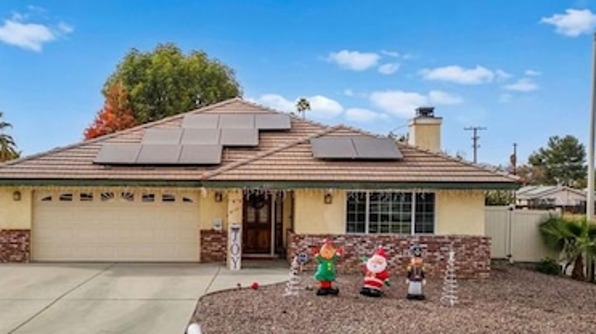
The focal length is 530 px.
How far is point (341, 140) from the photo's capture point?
16.7m

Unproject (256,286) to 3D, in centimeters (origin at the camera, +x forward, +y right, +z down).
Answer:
(1209, -98, 279)

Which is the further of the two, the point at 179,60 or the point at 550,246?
the point at 179,60

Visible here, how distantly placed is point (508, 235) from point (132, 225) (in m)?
11.9

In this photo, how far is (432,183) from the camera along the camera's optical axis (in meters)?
14.5

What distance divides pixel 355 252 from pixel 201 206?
4877mm

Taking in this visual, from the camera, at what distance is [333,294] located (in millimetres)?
11598

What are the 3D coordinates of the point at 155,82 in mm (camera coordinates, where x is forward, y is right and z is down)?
(36429, -10026, -5873)

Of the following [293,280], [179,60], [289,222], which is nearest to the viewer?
[293,280]

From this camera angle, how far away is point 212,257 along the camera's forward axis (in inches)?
625

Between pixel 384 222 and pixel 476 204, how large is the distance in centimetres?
252

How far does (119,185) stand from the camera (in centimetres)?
1496

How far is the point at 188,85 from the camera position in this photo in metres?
37.0

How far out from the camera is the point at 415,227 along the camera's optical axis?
14966 mm

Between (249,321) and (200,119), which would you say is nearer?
(249,321)

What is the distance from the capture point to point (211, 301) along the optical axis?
10.9 metres

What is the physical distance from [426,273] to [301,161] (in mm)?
4643

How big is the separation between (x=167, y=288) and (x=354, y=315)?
4571 millimetres

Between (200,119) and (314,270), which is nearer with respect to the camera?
(314,270)

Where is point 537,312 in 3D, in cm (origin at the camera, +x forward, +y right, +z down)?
(1101, 480, 296)

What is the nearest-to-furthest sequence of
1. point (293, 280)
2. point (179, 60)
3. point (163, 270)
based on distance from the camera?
point (293, 280) → point (163, 270) → point (179, 60)

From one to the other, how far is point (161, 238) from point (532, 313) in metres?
10.2

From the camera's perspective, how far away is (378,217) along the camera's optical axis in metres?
14.9
